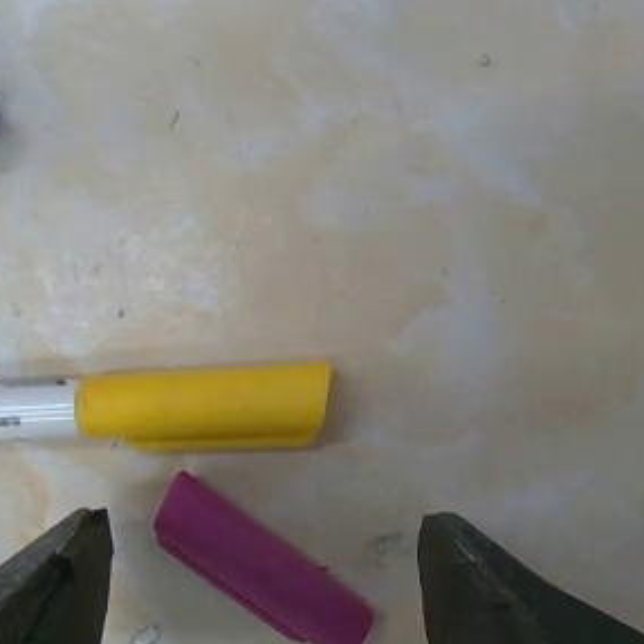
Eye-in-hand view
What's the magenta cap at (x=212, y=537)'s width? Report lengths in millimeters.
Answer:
13 millimeters
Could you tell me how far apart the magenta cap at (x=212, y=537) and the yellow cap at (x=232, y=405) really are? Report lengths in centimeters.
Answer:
2.3 centimeters
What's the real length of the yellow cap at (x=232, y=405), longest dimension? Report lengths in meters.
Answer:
0.041 meters
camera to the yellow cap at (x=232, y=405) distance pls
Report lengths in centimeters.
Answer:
14.2 centimeters
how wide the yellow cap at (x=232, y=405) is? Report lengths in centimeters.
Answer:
1.4 centimeters
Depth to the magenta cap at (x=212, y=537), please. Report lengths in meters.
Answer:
0.147 meters
